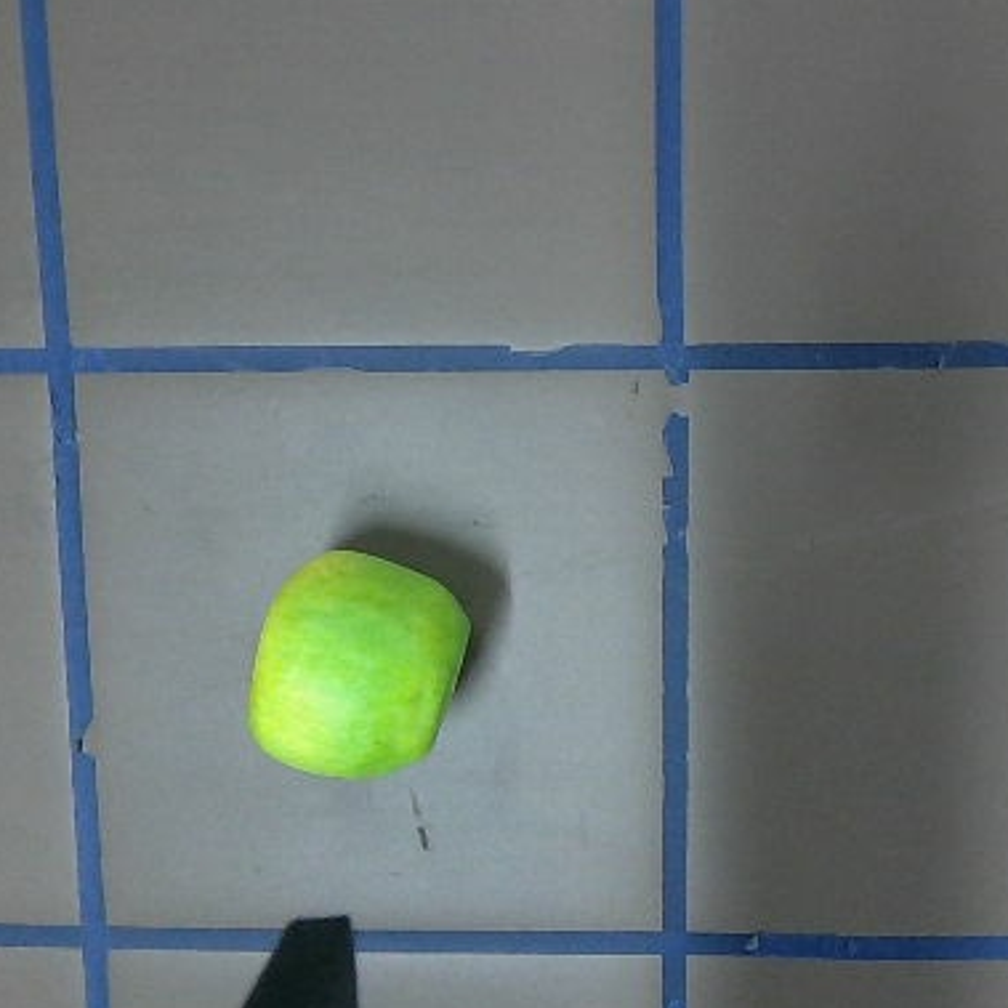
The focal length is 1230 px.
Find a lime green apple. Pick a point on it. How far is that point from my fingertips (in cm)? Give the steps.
Where the fingertips would meet: at (725, 936), depth ≈ 16.0 cm
Lime green apple: at (357, 660), depth ≈ 41.4 cm
Ahead = object depth − fingertip depth = 41.4 − 16.0 = 25.4 cm
Right of the fingertips ≈ -10.4 cm
Down from the fingertips ≈ -0.2 cm
Straight-line distance = √(ahead² + right² + down²) = √(25.4² + (-10.4)² + (-0.2)²) = 27.4 cm
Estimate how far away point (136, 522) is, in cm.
48.5
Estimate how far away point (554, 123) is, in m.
0.458
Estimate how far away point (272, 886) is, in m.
0.504
